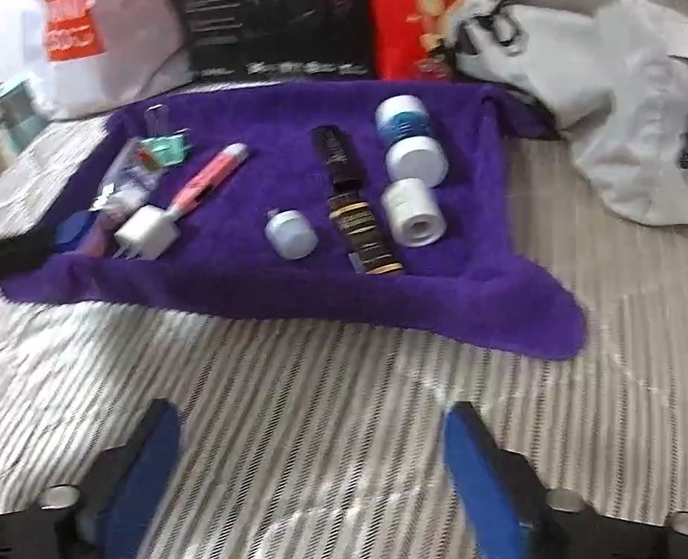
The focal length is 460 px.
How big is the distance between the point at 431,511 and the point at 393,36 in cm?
36.8

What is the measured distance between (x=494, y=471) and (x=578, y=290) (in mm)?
203

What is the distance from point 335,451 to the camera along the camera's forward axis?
205 millimetres

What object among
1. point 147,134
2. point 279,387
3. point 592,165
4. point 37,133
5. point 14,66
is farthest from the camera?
point 14,66

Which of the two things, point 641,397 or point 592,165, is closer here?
point 641,397

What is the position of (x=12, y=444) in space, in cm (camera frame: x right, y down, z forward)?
(-20.6, 10.3, 21.7)

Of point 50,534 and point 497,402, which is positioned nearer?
point 50,534

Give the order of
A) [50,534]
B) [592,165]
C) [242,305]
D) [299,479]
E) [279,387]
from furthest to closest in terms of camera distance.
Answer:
[592,165] → [242,305] → [279,387] → [299,479] → [50,534]

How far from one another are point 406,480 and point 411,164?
0.633 ft

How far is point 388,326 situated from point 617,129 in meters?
0.19

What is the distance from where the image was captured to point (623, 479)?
0.17 m

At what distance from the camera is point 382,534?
177 millimetres

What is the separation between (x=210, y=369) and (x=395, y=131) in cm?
19.7

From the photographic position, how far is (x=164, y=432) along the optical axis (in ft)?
0.31

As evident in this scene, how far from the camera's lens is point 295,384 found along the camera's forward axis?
0.760ft

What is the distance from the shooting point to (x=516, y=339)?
0.721 ft

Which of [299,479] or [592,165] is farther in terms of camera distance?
[592,165]

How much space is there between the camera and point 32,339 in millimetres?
270

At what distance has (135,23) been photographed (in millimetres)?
388

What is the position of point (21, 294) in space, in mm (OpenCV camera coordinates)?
(-244, 10, 285)

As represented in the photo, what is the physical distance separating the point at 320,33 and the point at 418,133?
184 millimetres

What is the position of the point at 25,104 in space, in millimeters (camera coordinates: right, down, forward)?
(-450, -256, 501)

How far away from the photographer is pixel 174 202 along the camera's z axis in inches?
12.54
